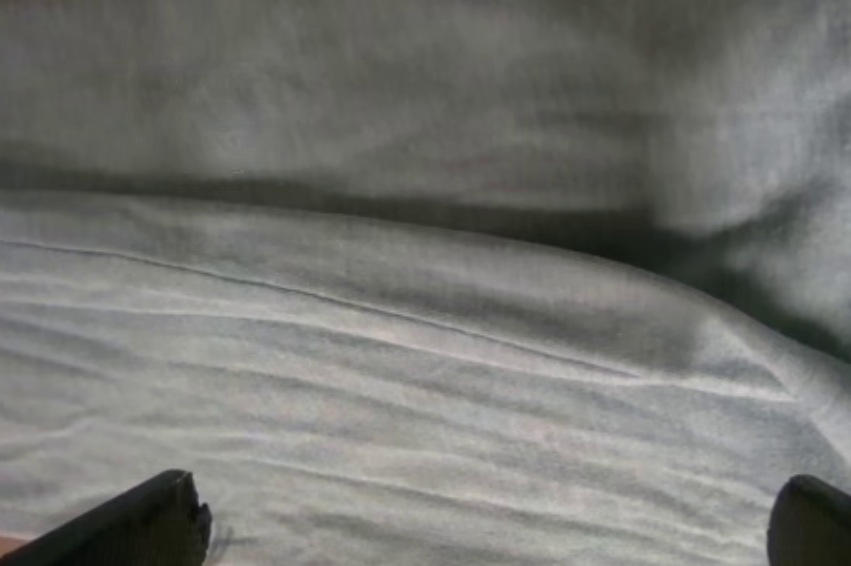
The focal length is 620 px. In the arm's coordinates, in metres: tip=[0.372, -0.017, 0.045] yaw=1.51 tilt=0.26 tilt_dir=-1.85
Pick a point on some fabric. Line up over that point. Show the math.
Fabric: at (498, 252)
Spot straight below the gripper: (546, 344)
Gap right in the image ≈ -0.011 m
Gap up in the image ≈ 0.022 m
Image right, in the arm's axes = (cos(yaw), sin(yaw)) = (cos(1.51), sin(1.51)) = (0.061, 0.998)
Image up, in the arm's axes = (-sin(yaw), cos(yaw)) = (-0.998, 0.061)
Move = gap right × image right + gap up × image up = -0.011 × (0.061, 0.998) + 0.022 × (-0.998, 0.061) = (-0.023, -0.010) m
Goal = tip + move = (0.372, -0.017) + (-0.023, -0.010) = (0.349, -0.027) m
Distance to move = √((-0.023)² + (-0.010)²) = 0.025 m
Lined up to begin with (within 0.02 m)? 0.025 ≥ 0.02, so no
